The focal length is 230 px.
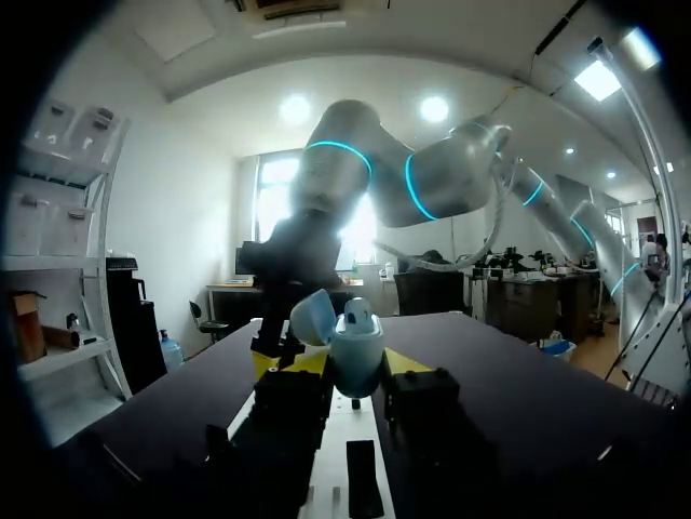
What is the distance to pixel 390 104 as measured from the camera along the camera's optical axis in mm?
1900

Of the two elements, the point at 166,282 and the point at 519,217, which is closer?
the point at 166,282

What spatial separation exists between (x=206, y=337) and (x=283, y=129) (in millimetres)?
2545

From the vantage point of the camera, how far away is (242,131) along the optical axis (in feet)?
6.92

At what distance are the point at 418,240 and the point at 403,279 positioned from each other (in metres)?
1.58

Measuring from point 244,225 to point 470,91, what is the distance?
3.14m

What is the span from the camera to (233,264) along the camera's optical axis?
2721 mm

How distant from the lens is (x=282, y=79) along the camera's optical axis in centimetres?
143.9

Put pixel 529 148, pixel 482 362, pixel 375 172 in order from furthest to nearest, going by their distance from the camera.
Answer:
pixel 529 148, pixel 482 362, pixel 375 172

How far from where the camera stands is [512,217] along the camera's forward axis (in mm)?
2563

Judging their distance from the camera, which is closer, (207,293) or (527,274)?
(527,274)

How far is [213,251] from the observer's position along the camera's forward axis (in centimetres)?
227.8

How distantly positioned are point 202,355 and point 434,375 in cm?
46.9

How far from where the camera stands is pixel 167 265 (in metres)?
1.54

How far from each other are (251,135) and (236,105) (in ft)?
1.99

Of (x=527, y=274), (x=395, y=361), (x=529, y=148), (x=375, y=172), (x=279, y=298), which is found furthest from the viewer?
(x=529, y=148)

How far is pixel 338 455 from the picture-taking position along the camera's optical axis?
14.9 centimetres

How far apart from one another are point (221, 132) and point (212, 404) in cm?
287.8

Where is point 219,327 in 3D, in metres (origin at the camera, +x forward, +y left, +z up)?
(1.605, 1.139, -0.524)

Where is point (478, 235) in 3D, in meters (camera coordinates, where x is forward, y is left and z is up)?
(2.775, -1.683, 0.400)

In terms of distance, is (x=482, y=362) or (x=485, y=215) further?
(x=485, y=215)

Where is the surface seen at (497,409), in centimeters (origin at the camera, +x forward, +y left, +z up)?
(18.8, -16.6, -17.0)

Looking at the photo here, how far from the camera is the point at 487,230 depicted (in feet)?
8.92
